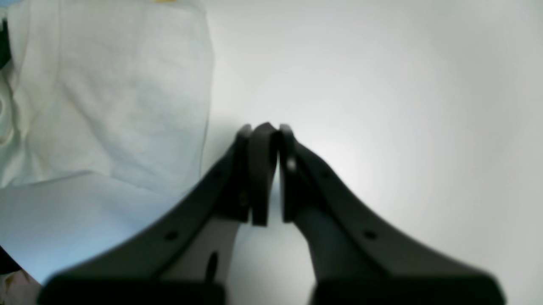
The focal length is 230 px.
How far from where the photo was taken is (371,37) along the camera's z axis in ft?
0.773

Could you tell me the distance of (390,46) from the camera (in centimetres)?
23.4

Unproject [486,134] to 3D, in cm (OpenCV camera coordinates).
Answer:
(21.3, -1.8, 22.8)

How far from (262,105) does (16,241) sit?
0.312 m

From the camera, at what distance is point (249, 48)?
243mm

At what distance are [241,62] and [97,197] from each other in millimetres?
209

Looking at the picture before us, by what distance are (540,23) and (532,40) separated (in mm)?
19

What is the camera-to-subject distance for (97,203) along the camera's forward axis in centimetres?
24.6

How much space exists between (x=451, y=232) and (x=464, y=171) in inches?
2.50

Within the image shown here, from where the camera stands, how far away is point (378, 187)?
0.236 metres

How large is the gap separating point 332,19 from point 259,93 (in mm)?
107

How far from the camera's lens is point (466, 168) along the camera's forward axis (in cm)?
23.1

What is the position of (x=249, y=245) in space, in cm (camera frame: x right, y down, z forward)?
(-2.4, 9.5, 24.0)

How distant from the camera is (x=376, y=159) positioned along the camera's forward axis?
23.6 centimetres

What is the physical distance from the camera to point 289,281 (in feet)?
0.787

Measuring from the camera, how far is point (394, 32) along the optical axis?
23.4 cm

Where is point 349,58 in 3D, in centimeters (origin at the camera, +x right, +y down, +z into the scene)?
(7.9, -9.6, 23.7)

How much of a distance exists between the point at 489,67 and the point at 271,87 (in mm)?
218
